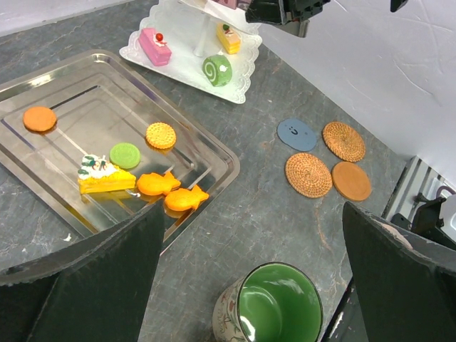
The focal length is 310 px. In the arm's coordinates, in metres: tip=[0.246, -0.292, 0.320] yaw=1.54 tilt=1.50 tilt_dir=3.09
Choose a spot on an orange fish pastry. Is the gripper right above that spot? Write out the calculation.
Orange fish pastry: at (156, 184)
Where the gripper would land: (174, 318)
Gap right in the picture ≈ -0.053 m
Gap up in the picture ≈ 0.174 m
Picture right, in the arm's axes = (cos(yaw), sin(yaw)) = (cos(1.54), sin(1.54)) = (0.031, 1.000)
Picture up, in the arm's axes = (-sin(yaw), cos(yaw)) = (-1.000, 0.031)
Move = gap right × picture right + gap up × picture up = -0.053 × (0.031, 1.000) + 0.174 × (-1.000, 0.031) = (-0.176, -0.048) m
Goal = tip + move = (0.246, -0.292) + (-0.176, -0.048) = (0.070, -0.340) m
Distance to move = √((-0.176)² + (-0.048)²) = 0.182 m
Lined up (within 0.02 m)? 0.182 ≥ 0.02, so no
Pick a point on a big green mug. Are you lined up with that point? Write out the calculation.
Big green mug: at (269, 308)
Where the gripper would land: (174, 318)
Gap right in the picture ≈ 0.127 m
Gap up in the picture ≈ 0.018 m
Picture right, in the arm's axes = (cos(yaw), sin(yaw)) = (cos(1.54), sin(1.54)) = (0.031, 1.000)
Picture up, in the arm's axes = (-sin(yaw), cos(yaw)) = (-1.000, 0.031)
Move = gap right × picture right + gap up × picture up = 0.127 × (0.031, 1.000) + 0.018 × (-1.000, 0.031) = (-0.014, 0.128) m
Goal = tip + move = (0.246, -0.292) + (-0.014, 0.128) = (0.232, -0.164) m
Distance to move = √((-0.014)² + 0.128²) = 0.129 m
Lined up (within 0.02 m)? 0.129 ≥ 0.02, so no
